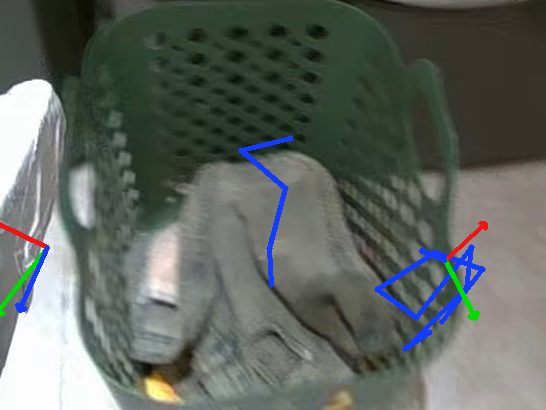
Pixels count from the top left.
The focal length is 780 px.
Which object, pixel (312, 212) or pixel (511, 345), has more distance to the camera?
pixel (511, 345)
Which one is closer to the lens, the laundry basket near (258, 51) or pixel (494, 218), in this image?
the laundry basket near (258, 51)
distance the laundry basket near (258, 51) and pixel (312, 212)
around 17.3 centimetres
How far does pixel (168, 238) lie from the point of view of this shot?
around 79.5 centimetres
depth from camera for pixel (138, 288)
around 77.8 centimetres
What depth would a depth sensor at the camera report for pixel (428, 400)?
around 86.3 centimetres
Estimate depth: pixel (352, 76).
around 79.9 centimetres
